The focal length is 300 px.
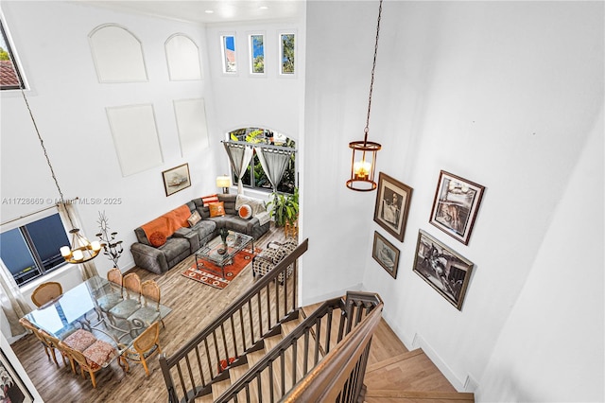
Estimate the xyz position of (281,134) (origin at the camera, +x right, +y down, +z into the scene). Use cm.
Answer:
(-55, -173, 789)

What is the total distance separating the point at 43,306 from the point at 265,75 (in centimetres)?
613

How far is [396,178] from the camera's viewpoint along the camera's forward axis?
3500 mm

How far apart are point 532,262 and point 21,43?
684cm

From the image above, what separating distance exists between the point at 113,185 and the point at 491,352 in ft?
21.7

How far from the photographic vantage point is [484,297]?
2.73 m

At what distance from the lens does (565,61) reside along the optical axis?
190 centimetres

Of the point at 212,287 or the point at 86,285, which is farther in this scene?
the point at 212,287

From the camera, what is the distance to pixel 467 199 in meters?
2.71

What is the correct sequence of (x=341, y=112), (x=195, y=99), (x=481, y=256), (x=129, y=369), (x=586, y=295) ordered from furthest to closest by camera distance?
(x=195, y=99) → (x=129, y=369) → (x=341, y=112) → (x=481, y=256) → (x=586, y=295)

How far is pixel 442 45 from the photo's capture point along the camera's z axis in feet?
8.82

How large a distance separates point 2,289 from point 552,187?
7.12 meters

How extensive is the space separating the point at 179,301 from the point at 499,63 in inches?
234

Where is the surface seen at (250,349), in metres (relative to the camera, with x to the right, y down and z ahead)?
(-0.58, 1.67, 3.43)

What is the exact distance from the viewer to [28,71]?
4.56 metres

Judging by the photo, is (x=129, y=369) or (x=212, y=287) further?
(x=212, y=287)

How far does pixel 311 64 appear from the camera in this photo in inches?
120

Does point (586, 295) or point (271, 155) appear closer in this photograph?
point (586, 295)

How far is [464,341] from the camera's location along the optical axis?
3.03 m

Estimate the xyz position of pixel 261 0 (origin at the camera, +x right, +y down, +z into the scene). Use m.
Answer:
(-0.66, -3.20, 4.84)

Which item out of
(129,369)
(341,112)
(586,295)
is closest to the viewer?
(586,295)

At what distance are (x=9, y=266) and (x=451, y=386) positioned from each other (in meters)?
9.67

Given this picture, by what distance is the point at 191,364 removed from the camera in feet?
14.7
